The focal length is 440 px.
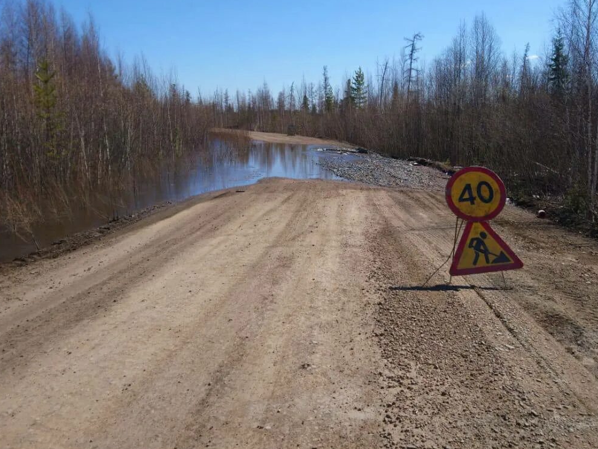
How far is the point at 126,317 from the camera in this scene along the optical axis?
16.9 feet

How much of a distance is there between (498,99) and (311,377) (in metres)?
24.2

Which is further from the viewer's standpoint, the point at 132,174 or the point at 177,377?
the point at 132,174

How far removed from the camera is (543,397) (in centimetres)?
330

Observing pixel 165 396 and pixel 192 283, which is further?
pixel 192 283

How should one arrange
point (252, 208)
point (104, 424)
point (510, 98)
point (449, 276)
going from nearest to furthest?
point (104, 424) < point (449, 276) < point (252, 208) < point (510, 98)

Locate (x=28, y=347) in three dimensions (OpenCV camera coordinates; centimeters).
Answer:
(-264, 120, 460)

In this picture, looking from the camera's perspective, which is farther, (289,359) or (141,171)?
(141,171)

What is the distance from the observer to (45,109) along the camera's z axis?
687 inches

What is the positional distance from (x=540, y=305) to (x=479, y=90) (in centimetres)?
2390

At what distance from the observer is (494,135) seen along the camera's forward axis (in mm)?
18685

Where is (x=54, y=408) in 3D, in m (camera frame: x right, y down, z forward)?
(-1.82, 1.37, 3.53)

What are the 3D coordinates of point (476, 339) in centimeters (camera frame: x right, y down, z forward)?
(173, 111, 424)

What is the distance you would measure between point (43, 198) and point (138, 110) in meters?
12.1

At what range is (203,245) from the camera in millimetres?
8176

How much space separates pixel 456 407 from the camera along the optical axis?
3.26 m

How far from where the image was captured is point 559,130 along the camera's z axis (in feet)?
40.9

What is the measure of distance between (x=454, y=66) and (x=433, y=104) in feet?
9.48

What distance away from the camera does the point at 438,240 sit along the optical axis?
8020 millimetres

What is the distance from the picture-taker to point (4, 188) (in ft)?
50.7

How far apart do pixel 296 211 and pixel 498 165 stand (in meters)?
11.4

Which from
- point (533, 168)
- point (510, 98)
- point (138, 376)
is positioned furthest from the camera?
point (510, 98)

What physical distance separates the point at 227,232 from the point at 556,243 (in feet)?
20.6
